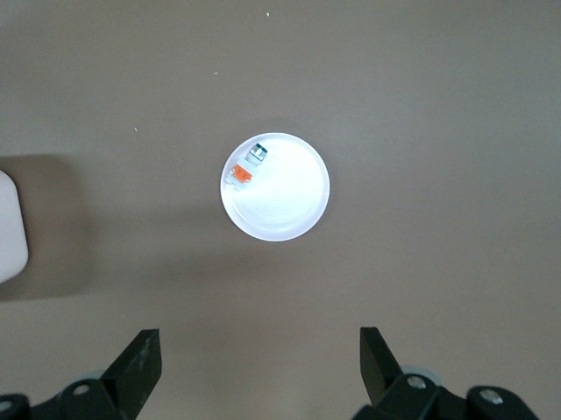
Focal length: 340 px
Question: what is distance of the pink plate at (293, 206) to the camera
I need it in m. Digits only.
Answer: 0.59

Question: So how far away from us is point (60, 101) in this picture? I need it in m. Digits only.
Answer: 0.57

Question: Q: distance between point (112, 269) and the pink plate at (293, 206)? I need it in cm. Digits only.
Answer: 35

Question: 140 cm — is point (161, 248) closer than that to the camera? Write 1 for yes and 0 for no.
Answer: 1

